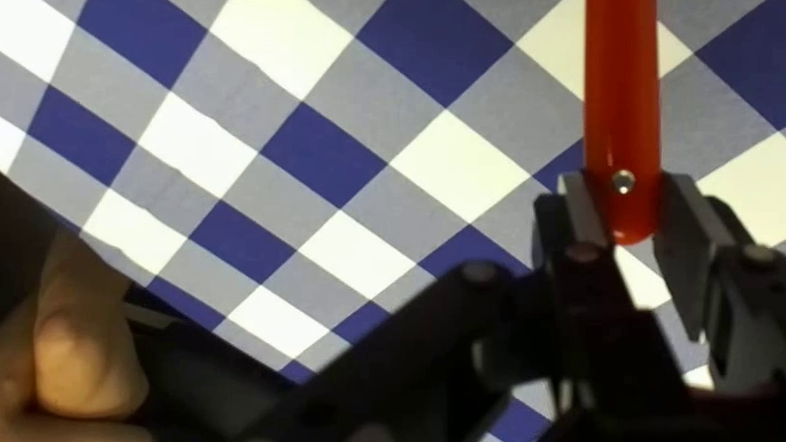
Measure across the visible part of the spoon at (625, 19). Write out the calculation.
Actual span: about 1.6 cm
Edges: (585, 20), (656, 19)
Apparent span = sqrt((656 - 585)^2 + (20 - 19)^2) = 71 px
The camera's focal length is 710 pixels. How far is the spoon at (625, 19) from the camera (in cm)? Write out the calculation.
Depth = focal length * actual span / apparent span = 710 * 1.6 / 71 = 16.0 cm
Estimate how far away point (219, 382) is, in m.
1.095
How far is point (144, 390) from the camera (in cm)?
108.0
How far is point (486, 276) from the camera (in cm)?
11.8
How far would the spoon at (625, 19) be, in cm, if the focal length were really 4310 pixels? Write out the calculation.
Depth = focal length * actual span / apparent span = 4310 * 1.6 / 71 = 97.1 cm
